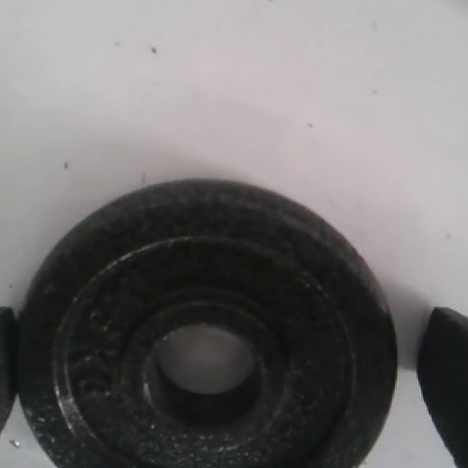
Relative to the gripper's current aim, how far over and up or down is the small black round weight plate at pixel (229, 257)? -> Right 0.1 centimetres / up 2.5 centimetres.
